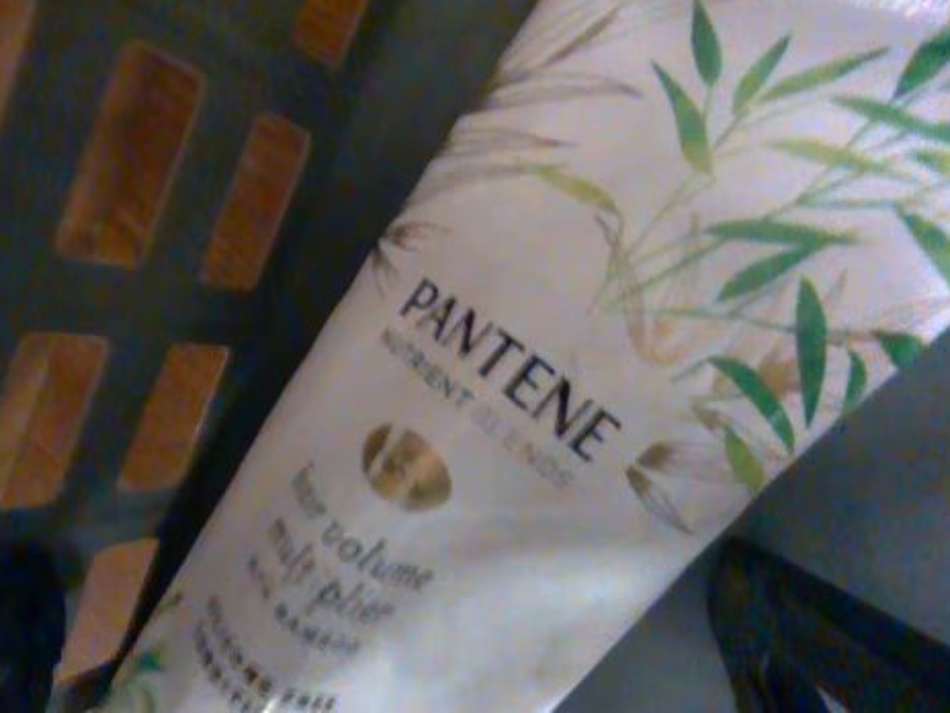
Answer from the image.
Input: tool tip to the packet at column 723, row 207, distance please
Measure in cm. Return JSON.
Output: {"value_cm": 6.6}
